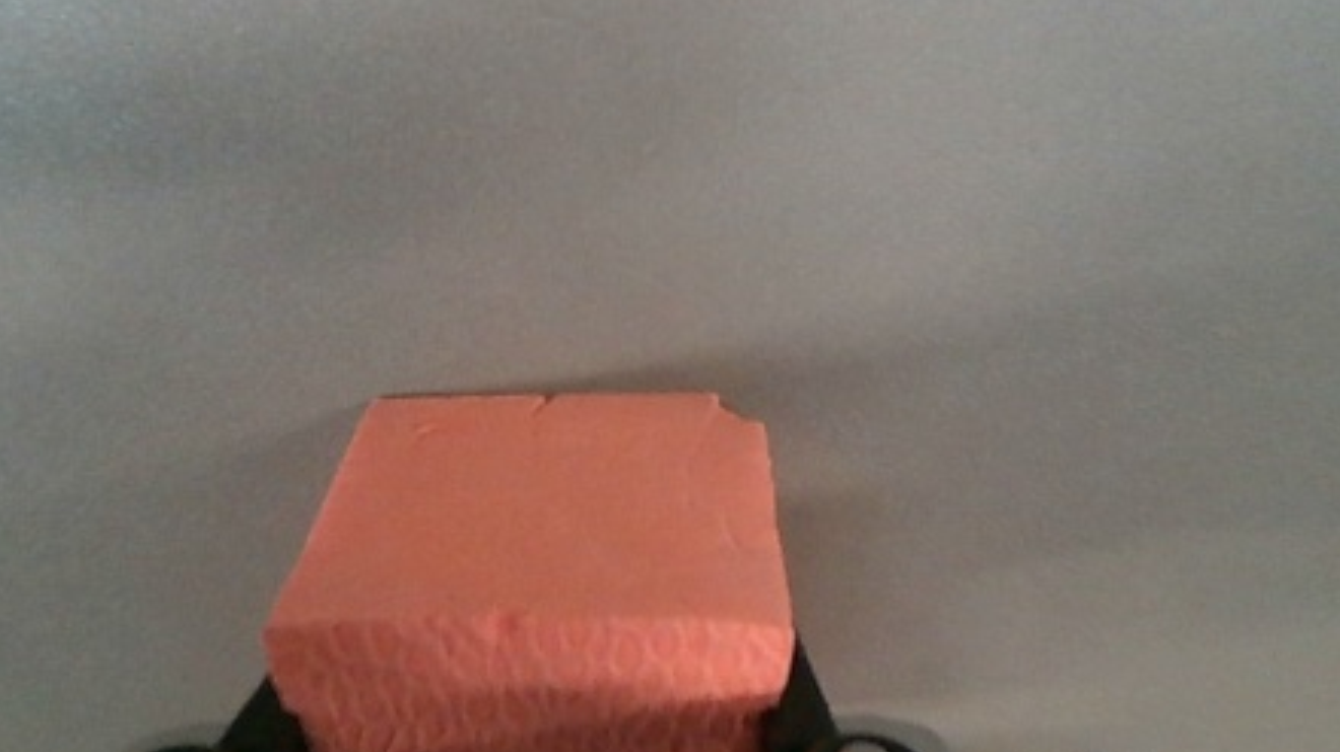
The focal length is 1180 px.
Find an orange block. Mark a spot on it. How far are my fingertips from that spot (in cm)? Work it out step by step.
Where the fingertips would meet: at (551, 646), depth: about 16.4 cm
Orange block: at (531, 637), depth: about 12.1 cm
Forward = object depth - fingertip depth = 12.1 - 16.4 = -4.3 cm
Right of the fingertips: about 0.1 cm
Down from the fingertips: about -1.7 cm
Distance = sqrt(forward^2 + right^2 + down^2) = sqrt((-4.3)^2 + 0.1^2 + (-1.7)^2) = 4.6 cm
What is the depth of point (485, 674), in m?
0.122
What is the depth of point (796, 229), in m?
0.171
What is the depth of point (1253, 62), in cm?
16.2
